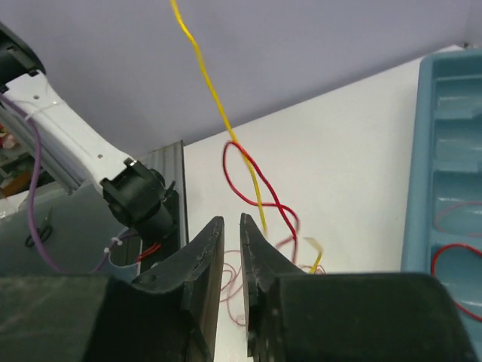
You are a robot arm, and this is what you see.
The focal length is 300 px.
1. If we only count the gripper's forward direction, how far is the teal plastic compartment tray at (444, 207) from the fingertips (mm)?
146 millimetres.
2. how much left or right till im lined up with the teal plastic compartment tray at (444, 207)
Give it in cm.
28 centimetres right.
